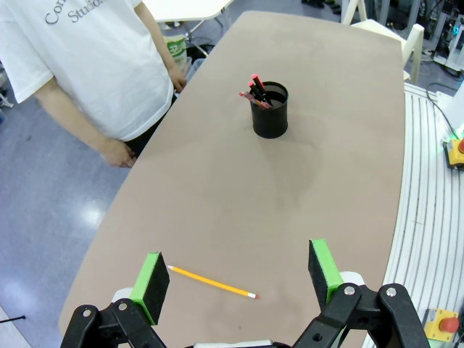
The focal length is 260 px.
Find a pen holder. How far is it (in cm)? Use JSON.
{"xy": [270, 121], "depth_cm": 54.1}
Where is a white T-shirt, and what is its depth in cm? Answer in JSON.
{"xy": [92, 43], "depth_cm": 53.2}
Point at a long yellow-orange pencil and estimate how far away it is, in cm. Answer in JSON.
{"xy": [177, 270], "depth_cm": 48.1}
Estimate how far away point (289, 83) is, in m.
0.663
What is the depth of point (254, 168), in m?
0.563
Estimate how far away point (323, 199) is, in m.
0.507
